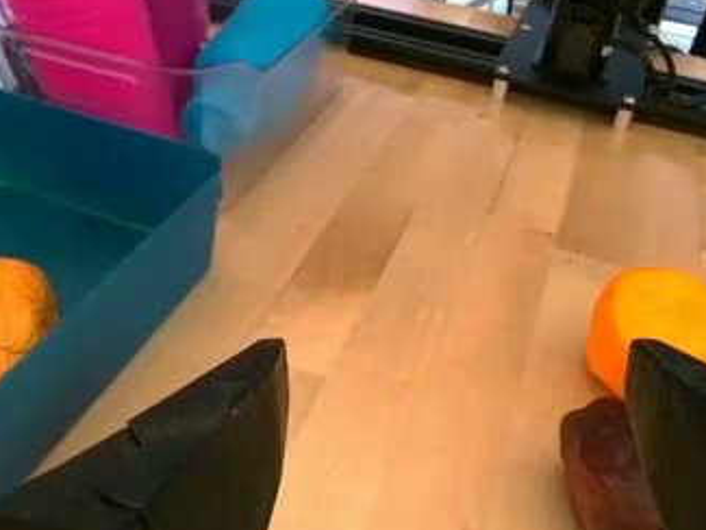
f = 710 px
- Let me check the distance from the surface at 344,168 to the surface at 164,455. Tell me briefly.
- It comes to 17.5 inches.
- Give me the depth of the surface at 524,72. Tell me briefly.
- The depth is 23.5 inches.
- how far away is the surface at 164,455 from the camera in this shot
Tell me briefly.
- Somewhere near 2.8 inches.
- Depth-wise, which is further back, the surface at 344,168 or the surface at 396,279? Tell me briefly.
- It would be the surface at 344,168.
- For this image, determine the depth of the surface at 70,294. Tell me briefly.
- About 15.3 inches from the camera.
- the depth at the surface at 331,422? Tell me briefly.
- I'd estimate 13.4 inches.
